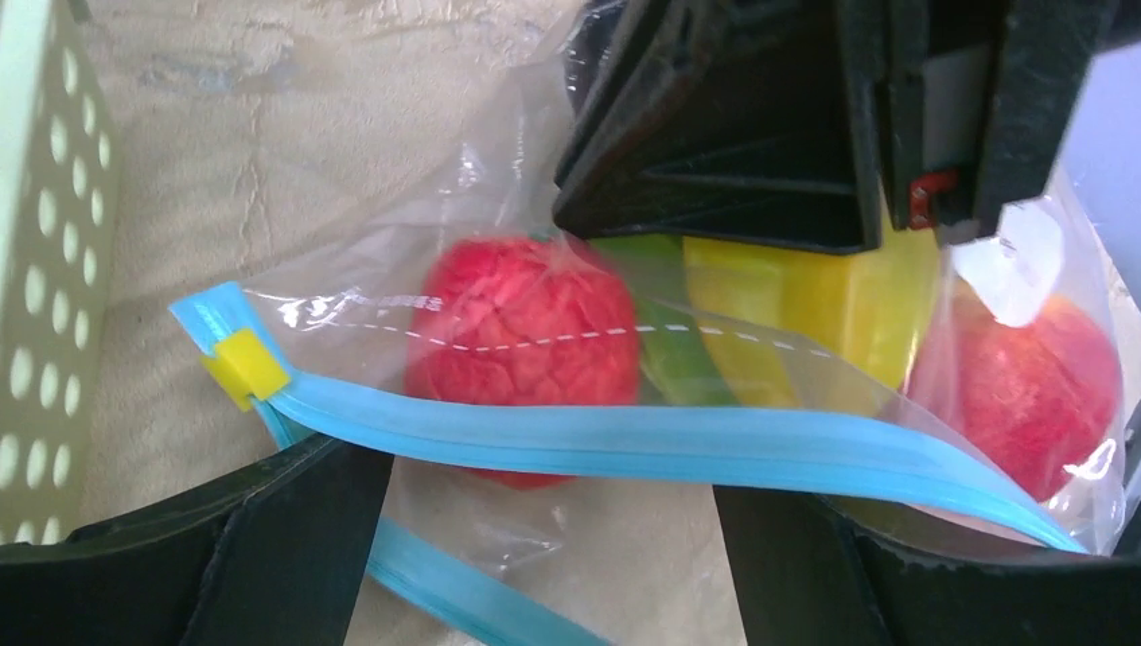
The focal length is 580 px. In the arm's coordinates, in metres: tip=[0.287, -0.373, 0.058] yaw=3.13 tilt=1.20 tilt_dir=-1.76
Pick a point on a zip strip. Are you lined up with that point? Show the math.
Zip strip: at (607, 439)
Going straight down, the gripper lands at: (549, 421)
Offset right in the image ~ -0.011 m (measured parallel to the ground, though from here the point appears right of the landing spot)
Offset up in the image ~ -0.011 m
Image right, in the arm's axes = (cos(yaw), sin(yaw)) = (cos(3.13), sin(3.13)) = (-1.000, 0.012)
Image up, in the arm's axes = (-sin(yaw), cos(yaw)) = (-0.012, -1.000)
Move = offset right * image right + offset up * image up = -0.011 * (-1.000, 0.012) + (-0.011) * (-0.012, -1.000) = (0.011, 0.011) m
Goal = tip + move = (0.287, -0.373) + (0.011, 0.011) = (0.298, -0.362) m
Distance to move = sqrt(0.011**2 + 0.011**2) = 0.016 m
Lined up (within 0.02 m)? 0.016 < 0.02, so yes
